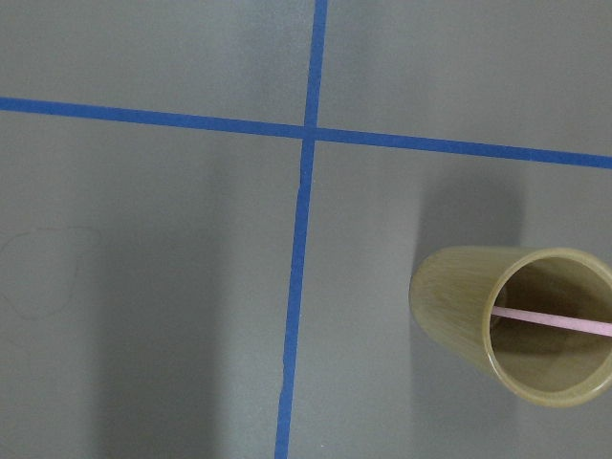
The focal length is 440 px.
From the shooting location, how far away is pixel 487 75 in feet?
1.180

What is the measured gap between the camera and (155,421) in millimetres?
340

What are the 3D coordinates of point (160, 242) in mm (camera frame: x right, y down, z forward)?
(-114, 11, 343)

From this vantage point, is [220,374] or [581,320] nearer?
[581,320]

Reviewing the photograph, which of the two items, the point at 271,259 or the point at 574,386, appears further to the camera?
the point at 271,259

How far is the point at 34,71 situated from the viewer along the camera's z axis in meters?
0.339

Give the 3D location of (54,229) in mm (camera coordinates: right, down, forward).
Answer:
(-194, 1, 339)

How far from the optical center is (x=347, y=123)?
353mm

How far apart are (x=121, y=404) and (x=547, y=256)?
0.313 m

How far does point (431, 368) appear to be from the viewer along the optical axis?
353 mm

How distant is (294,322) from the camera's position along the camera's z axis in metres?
0.348

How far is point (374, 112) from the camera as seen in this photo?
354 millimetres

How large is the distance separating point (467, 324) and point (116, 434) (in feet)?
0.899

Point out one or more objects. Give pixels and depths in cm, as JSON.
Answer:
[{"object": "tan bamboo cup", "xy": [460, 307], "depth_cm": 25.4}, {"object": "pale pink chopstick", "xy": [555, 320], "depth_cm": 25.0}]

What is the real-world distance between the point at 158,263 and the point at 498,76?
0.311 m

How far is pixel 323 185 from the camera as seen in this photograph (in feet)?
1.152

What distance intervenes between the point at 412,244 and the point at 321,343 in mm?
107
